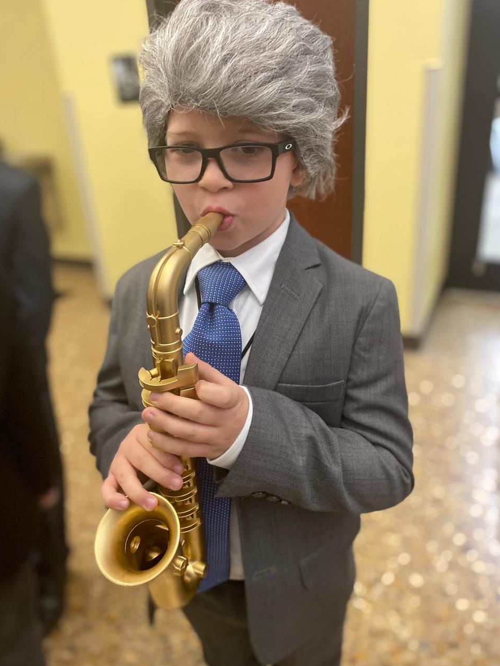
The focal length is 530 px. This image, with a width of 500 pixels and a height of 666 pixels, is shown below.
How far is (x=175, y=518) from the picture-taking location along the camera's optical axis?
2.20ft

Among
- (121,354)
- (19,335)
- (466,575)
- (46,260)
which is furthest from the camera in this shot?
(466,575)

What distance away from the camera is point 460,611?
164 centimetres

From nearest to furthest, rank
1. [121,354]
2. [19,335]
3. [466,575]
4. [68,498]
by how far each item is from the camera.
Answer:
[121,354], [19,335], [466,575], [68,498]

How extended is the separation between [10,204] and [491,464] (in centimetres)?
195

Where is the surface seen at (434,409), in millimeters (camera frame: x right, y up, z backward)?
(827, -346, -2388)

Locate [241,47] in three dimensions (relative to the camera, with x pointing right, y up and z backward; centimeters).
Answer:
(-1, 31, -57)

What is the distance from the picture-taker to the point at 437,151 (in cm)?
221

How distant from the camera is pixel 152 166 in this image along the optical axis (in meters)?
0.76

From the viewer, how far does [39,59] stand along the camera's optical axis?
3.99 m

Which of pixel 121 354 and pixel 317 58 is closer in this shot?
pixel 317 58

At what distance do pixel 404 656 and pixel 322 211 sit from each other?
4.52ft

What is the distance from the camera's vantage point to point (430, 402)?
2420mm

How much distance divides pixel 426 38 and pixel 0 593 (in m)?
1.33

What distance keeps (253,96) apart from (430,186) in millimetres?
1649

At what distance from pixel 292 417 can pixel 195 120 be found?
376 millimetres

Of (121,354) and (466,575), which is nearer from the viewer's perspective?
(121,354)

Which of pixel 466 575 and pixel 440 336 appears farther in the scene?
pixel 440 336

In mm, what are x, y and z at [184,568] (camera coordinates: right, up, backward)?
(-95, -341, -770)

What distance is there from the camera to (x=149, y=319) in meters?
0.62

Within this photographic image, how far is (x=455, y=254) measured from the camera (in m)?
3.44

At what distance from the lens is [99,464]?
851 millimetres

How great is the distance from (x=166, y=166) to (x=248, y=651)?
3.22ft
